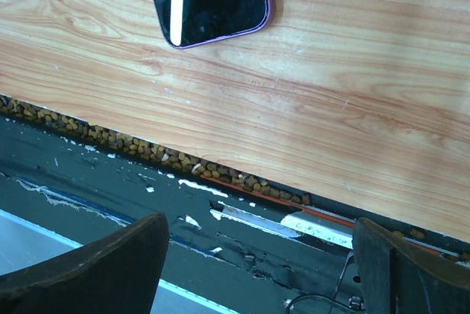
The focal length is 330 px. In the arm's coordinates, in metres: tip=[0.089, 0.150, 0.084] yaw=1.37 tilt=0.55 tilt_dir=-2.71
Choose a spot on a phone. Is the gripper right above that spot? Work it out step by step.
Phone: pixel (200, 22)
Going straight down, the gripper lands at: (302, 163)
Offset right in the picture: about -0.059 m
Offset up in the picture: about 0.083 m
Picture right, in the arm's axes = (cos(yaw), sin(yaw)) = (cos(1.37), sin(1.37)) = (0.199, 0.980)
Picture up, in the arm's axes = (-sin(yaw), cos(yaw)) = (-0.980, 0.199)
Move = offset right * picture right + offset up * picture up = -0.059 * (0.199, 0.980) + 0.083 * (-0.980, 0.199) = (-0.093, -0.041) m
Goal = tip + move = (0.089, 0.150) + (-0.093, -0.041) = (-0.004, 0.109) m
Distance to move = sqrt((-0.093)^2 + (-0.041)^2) = 0.102 m
Lined up (within 0.02 m)? 0.102 >= 0.02, so no
